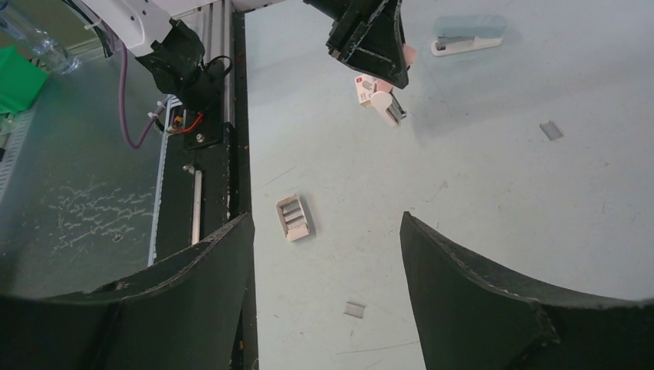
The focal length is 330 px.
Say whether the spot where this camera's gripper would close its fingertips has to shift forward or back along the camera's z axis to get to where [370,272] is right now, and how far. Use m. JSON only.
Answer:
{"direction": "forward", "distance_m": 0.253}

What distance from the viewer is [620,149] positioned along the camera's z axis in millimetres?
399

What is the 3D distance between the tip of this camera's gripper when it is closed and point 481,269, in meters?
0.076

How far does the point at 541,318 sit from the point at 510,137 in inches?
17.60

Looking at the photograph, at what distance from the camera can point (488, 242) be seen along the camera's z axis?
1.267 ft

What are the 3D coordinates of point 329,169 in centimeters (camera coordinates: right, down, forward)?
(0.0, -2.2, 48.1)

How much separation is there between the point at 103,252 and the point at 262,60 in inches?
16.54

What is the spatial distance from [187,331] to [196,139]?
1.726 ft

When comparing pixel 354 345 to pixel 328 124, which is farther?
pixel 328 124

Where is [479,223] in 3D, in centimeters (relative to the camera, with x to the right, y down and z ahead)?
(18.0, 4.7, 39.8)

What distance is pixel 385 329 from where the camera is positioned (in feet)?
1.214

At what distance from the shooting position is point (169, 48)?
468 millimetres

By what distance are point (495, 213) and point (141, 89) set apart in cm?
67.5

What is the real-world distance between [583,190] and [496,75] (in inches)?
8.00

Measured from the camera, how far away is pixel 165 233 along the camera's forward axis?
49.0 centimetres

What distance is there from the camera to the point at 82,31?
0.750 meters

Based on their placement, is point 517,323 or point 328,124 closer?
point 517,323

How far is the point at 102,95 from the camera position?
27.09 inches

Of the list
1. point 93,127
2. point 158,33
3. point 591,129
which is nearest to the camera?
point 591,129

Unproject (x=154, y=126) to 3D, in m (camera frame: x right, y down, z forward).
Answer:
(-0.321, -0.107, 0.605)

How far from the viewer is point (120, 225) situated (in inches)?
20.40

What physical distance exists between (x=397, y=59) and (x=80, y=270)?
0.539 m

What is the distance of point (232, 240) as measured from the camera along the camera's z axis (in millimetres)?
116

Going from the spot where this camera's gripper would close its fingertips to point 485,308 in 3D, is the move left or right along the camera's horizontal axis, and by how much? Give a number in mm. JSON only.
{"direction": "right", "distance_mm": 35}

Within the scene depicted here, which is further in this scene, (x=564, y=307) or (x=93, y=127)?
(x=93, y=127)

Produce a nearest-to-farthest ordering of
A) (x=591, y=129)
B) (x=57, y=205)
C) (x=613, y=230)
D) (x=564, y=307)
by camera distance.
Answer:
1. (x=564, y=307)
2. (x=613, y=230)
3. (x=591, y=129)
4. (x=57, y=205)

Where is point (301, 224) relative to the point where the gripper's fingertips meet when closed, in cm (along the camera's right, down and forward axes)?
(-3.7, 3.6, 29.8)
